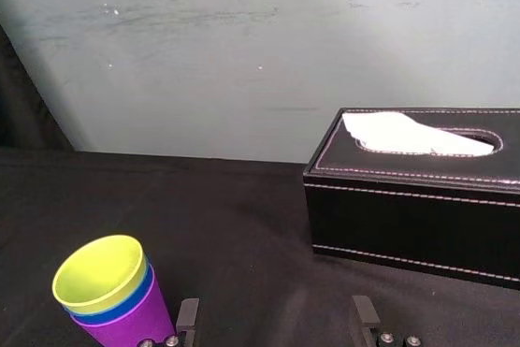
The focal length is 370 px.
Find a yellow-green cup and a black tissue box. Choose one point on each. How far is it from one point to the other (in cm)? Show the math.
Yellow-green cup: at (106, 269), depth: about 28.4 cm
Black tissue box: at (466, 218), depth: about 26.8 cm
Difference across the image: about 27.3 cm
Depth difference = 28.4 - 26.8 = 1.6 cm
Distance = sqrt(difference across the image^2 + depth difference^2) = sqrt(27.3^2 + 1.6^2) = 27.3 cm
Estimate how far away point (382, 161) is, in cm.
30.2
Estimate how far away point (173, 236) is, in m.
0.43
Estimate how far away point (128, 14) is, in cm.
76.8
